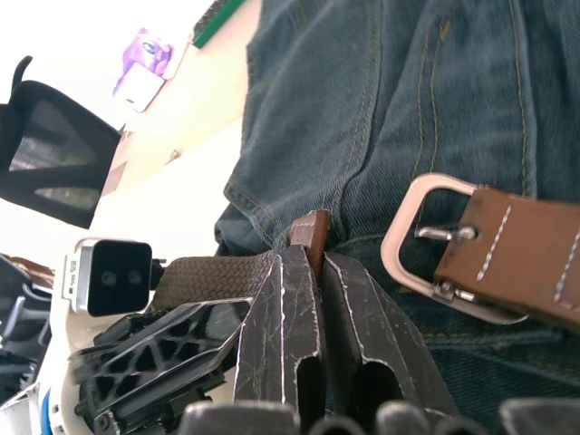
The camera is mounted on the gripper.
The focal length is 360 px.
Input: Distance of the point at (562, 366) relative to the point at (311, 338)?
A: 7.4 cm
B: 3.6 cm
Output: A: 7.4 cm
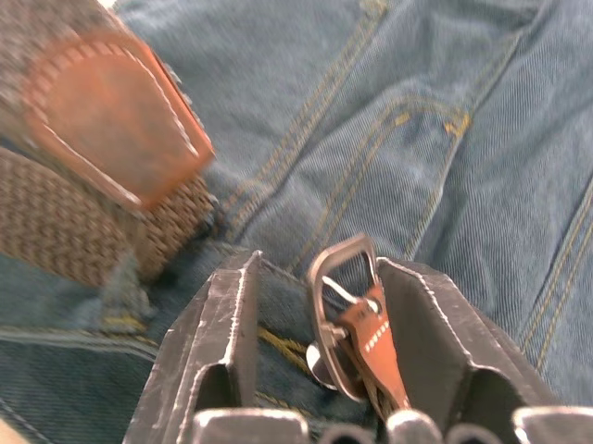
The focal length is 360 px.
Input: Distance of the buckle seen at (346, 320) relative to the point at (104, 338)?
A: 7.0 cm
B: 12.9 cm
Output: A: 7.0 cm
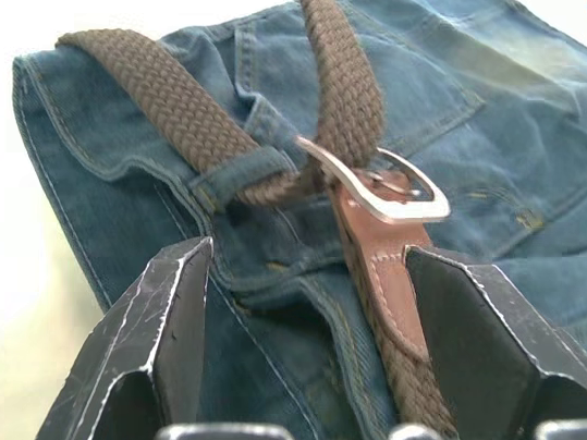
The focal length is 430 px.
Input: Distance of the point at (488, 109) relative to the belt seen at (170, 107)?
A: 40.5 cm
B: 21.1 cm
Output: B: 21.1 cm
